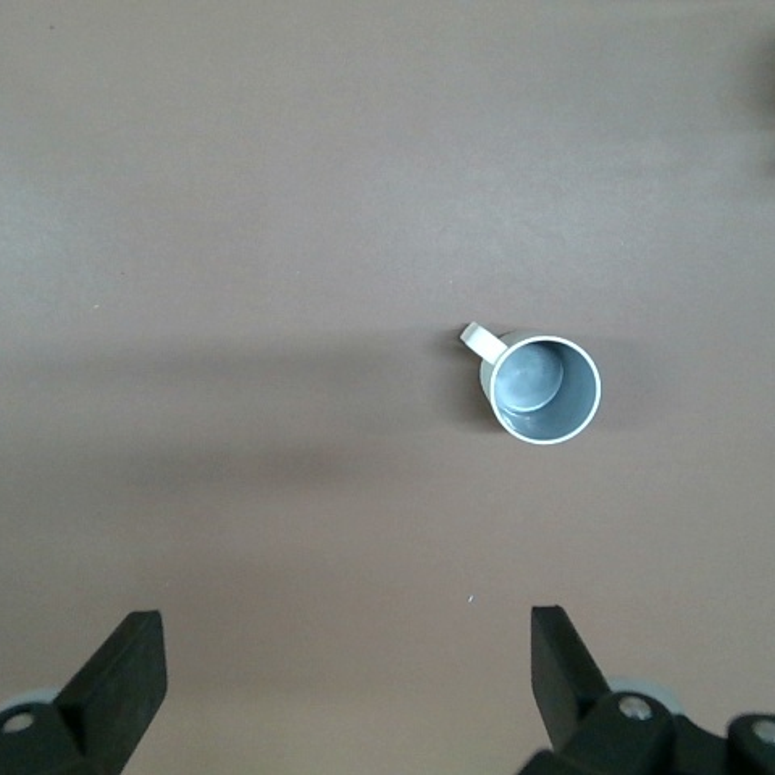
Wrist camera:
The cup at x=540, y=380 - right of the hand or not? Yes
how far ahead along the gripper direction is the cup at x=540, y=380 0.387m
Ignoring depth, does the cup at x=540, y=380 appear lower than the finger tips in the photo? No
